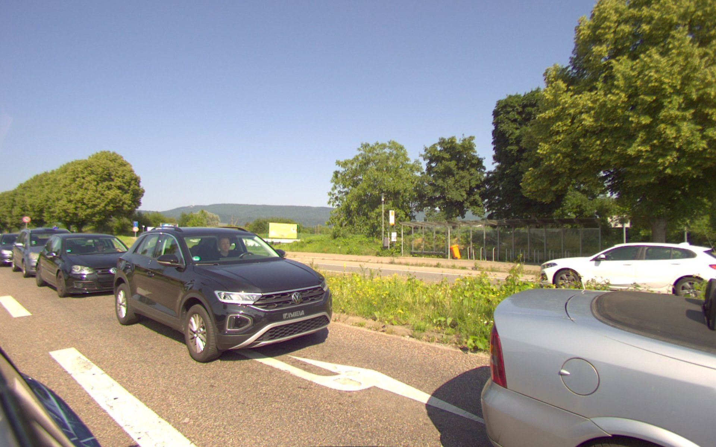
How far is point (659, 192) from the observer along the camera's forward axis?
18472mm

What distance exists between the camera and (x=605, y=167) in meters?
17.4

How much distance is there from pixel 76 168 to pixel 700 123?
8349 centimetres

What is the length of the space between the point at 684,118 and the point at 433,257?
52.8 feet

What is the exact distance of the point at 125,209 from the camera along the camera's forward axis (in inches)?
2720

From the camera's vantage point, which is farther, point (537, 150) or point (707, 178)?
point (537, 150)

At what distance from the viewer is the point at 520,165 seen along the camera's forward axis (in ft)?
92.3

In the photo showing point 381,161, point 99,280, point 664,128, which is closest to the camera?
point 99,280

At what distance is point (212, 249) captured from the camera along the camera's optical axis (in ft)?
23.0

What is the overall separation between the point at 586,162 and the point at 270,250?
17921 mm

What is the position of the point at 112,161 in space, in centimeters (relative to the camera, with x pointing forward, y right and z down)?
(7152, -4618, -1133)

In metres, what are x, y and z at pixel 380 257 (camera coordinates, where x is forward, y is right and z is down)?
(27.68, 2.06, 2.53)

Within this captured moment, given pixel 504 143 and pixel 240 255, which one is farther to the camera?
pixel 504 143

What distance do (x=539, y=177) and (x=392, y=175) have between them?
1400cm

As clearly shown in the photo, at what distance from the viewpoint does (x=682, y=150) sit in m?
15.2

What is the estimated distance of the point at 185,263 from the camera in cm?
463

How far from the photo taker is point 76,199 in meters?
63.8

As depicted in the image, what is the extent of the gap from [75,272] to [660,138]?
19.8 metres

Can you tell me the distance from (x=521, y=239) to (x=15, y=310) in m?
28.8

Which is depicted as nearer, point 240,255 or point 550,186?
point 240,255

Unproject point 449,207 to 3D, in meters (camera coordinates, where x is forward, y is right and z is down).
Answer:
(32.64, 8.52, -1.27)

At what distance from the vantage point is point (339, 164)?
121ft

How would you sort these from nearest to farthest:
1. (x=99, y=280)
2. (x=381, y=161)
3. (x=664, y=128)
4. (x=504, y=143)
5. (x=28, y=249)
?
(x=99, y=280), (x=28, y=249), (x=664, y=128), (x=504, y=143), (x=381, y=161)
